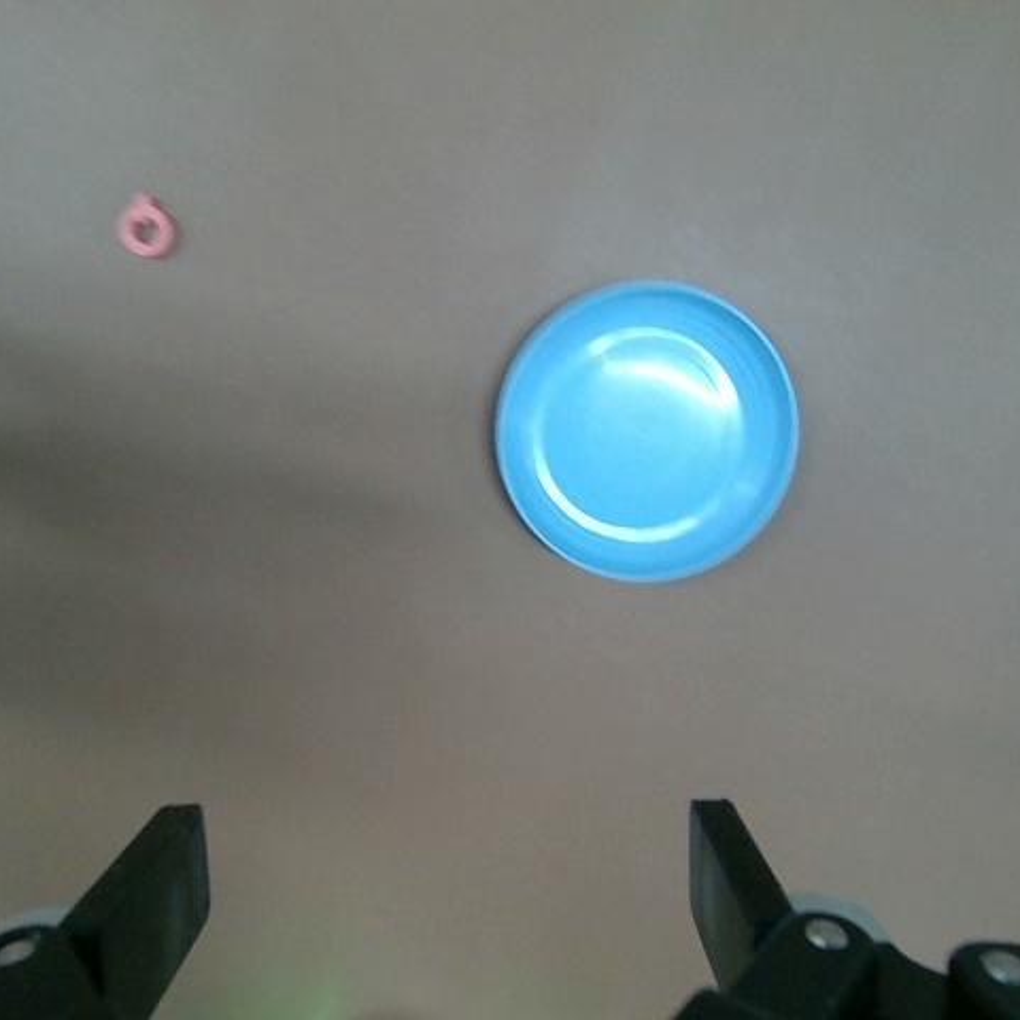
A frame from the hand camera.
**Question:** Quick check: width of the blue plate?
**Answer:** 7.9in

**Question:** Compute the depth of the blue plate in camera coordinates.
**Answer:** 22.2in

